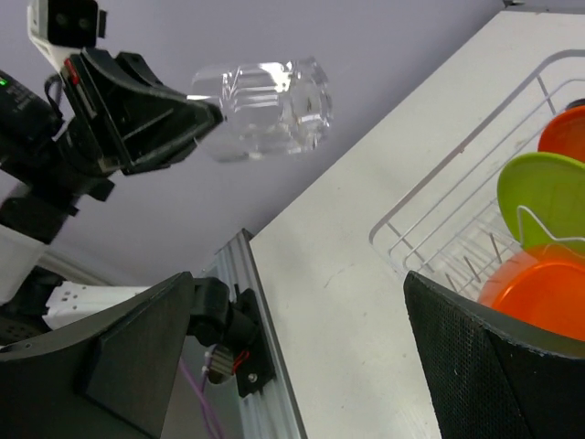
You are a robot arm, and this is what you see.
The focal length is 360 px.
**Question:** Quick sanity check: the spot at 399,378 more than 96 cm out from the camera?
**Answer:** no

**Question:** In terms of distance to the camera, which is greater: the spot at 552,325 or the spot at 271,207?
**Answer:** the spot at 271,207

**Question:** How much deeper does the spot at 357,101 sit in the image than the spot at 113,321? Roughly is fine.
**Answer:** around 67 cm

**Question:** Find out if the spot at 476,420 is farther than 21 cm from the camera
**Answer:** no

